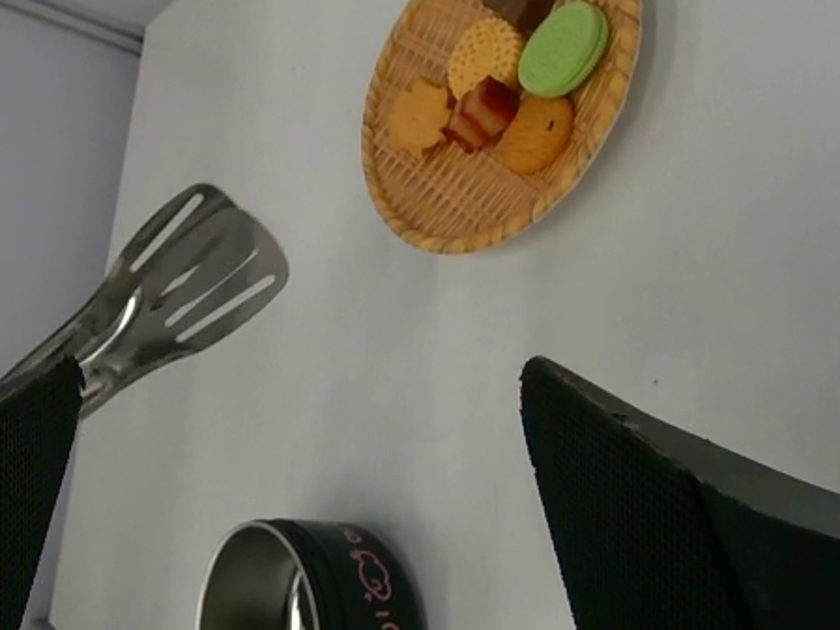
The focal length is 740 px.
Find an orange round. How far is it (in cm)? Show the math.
Pixel: (537, 137)
Opposite edges: (517, 172), (557, 98)
Apparent size = √((557 − 517)² + (172 − 98)²) = 84 px
Actual size ≈ 3.7 cm
Distance from the camera = focal length × actual size ÷ apparent size = 740 × 3.7 ÷ 84 = 32.6 cm
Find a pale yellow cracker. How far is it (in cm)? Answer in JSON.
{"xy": [483, 55], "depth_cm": 37.6}
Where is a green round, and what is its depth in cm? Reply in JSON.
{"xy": [567, 45], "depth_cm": 32.3}
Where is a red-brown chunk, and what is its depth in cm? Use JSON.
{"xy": [481, 114], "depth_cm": 35.5}
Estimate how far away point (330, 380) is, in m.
0.459
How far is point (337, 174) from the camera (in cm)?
50.0
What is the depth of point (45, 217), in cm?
89.3
